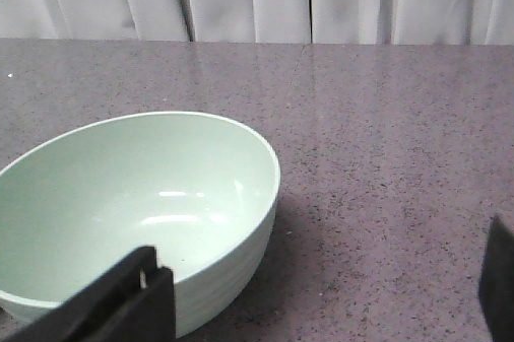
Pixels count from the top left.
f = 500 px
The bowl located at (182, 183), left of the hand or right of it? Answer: Left
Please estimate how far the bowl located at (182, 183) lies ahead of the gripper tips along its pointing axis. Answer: ~0.293 meters
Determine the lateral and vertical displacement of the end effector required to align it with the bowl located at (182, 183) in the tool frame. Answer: 0.119 meters left / 0.115 meters down
